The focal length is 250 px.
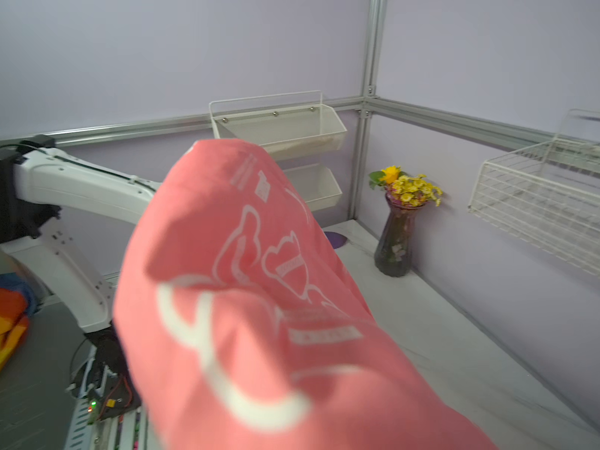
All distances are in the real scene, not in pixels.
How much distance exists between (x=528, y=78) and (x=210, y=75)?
659 mm

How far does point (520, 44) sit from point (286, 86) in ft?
1.631

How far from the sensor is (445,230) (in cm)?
65.9

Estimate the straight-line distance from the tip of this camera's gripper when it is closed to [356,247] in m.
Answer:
0.815

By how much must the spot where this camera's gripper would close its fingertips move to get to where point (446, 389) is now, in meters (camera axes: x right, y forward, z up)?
(0.292, 0.428, -0.253)

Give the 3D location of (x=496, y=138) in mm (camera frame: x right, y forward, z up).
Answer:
(383, 524, 159)

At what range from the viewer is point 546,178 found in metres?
0.470

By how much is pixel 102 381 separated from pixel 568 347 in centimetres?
87.8

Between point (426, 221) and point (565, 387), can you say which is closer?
point (565, 387)

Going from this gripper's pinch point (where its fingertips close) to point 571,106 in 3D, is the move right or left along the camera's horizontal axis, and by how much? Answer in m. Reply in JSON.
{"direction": "right", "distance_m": 0.436}

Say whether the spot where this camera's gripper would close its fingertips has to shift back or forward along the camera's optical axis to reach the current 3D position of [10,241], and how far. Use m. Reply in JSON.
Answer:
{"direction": "forward", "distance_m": 0.213}

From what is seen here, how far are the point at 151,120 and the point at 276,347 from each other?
718mm

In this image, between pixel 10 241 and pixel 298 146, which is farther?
pixel 298 146

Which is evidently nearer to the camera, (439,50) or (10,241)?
(10,241)

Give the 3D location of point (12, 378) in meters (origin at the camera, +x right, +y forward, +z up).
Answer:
(-0.627, 0.506, -0.311)

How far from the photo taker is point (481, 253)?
0.590 m

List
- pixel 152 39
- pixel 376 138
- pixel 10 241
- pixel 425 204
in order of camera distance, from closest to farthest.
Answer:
pixel 10 241
pixel 152 39
pixel 425 204
pixel 376 138

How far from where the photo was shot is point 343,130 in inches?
27.21

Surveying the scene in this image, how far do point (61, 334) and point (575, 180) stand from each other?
3.615ft

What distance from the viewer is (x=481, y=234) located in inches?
22.86

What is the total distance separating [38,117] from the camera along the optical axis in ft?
1.722

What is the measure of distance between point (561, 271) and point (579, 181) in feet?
0.482

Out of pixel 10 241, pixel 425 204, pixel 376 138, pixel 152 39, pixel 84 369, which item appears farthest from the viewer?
pixel 376 138

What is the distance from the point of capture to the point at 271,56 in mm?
664

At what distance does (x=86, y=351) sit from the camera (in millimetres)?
560

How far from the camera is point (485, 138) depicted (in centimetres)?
53.8

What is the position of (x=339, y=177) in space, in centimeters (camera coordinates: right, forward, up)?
(14.4, 94.7, 16.6)
